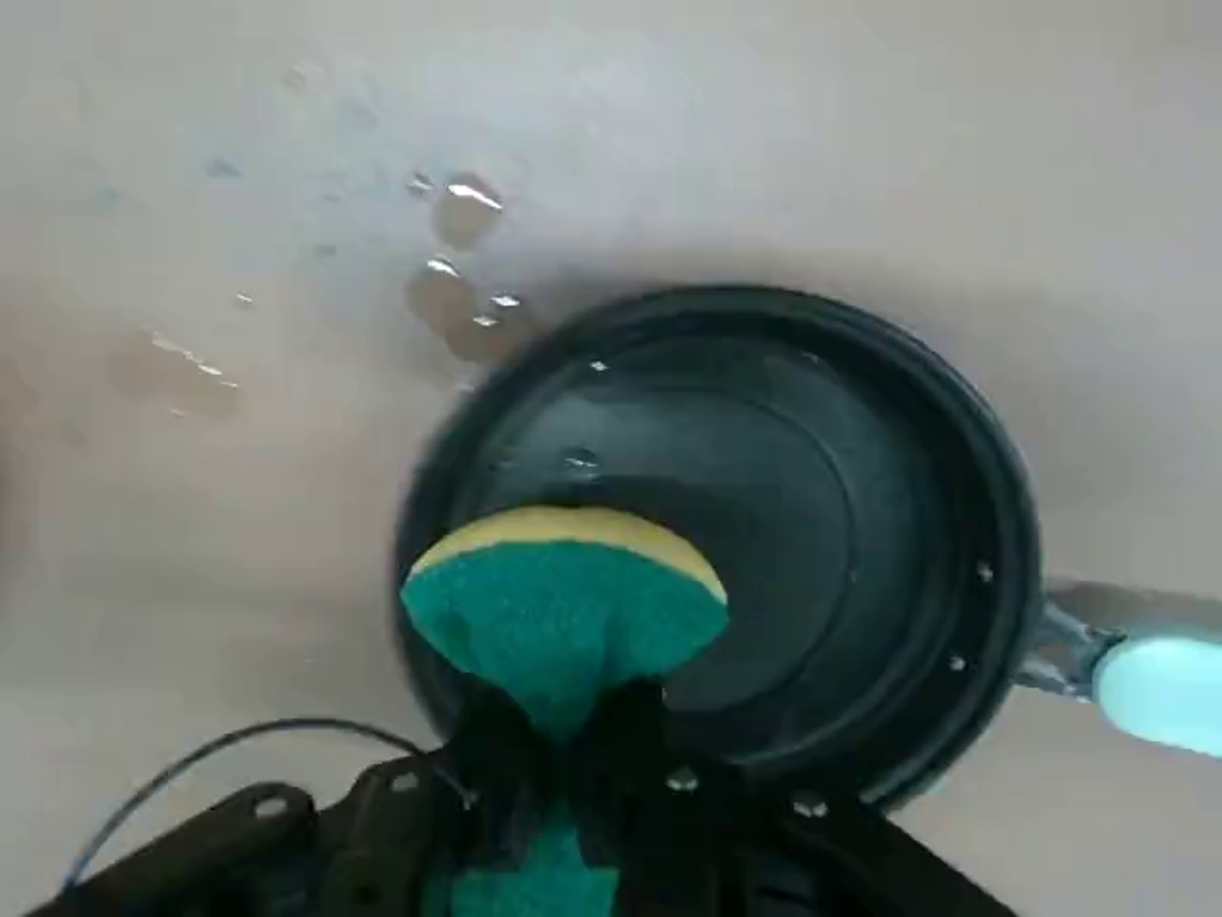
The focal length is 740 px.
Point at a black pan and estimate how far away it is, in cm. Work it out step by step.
Location: (774, 425)
Edge pixels: (494, 378), (1020, 654)
Size in the image = √((1020 - 494)² + (654 - 378)²) = 594 px
Physical size ≈ 15.1 cm
Distance from the camera = focal length × physical size / size in the image = 740 × 15.1 / 594 = 18.8 cm
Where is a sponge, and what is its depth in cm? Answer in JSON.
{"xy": [554, 602], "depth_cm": 13.0}
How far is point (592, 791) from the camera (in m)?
0.110
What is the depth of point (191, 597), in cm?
22.5
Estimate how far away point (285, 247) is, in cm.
19.0
